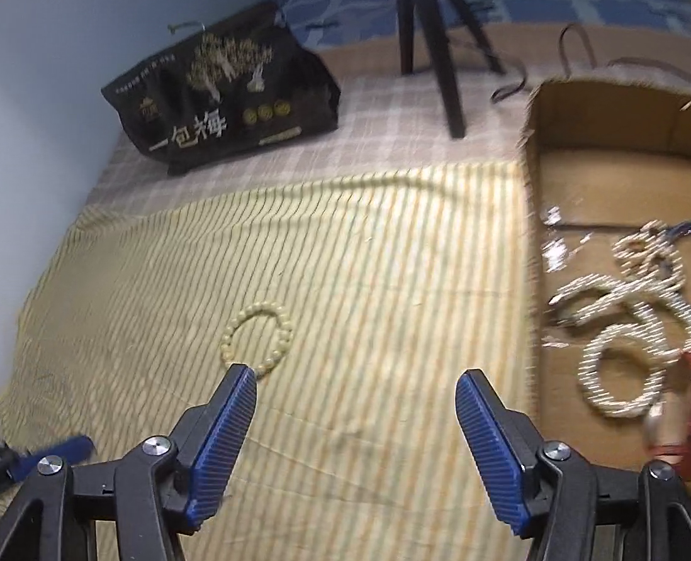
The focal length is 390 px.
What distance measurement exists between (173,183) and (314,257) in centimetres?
25.0

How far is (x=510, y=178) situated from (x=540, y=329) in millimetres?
126

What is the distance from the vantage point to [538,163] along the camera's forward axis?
253mm

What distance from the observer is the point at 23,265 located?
1.401ft

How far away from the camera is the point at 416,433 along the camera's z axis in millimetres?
207

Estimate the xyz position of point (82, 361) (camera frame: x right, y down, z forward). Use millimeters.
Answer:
(-279, 88, 336)

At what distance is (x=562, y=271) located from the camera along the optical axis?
217mm

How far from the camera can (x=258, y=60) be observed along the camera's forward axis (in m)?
0.31

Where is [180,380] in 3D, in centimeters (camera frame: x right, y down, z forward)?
(-13.3, 8.1, 28.5)

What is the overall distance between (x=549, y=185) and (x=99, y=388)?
427 mm

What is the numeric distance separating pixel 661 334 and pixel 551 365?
0.243 ft

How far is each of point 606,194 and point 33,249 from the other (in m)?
0.69

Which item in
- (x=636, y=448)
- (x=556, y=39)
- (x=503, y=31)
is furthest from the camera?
(x=503, y=31)

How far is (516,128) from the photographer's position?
0.29m

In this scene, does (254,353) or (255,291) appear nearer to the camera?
(254,353)

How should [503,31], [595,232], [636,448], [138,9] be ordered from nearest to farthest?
[636,448] → [595,232] → [503,31] → [138,9]

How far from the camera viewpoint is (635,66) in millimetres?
283

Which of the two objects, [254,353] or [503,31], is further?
[503,31]

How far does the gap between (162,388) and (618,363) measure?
0.33 meters

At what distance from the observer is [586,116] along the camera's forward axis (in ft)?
0.75

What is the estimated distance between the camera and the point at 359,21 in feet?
1.71

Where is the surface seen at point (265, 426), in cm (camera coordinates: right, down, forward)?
(-5.3, 9.7, 24.2)

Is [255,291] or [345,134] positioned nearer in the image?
[255,291]
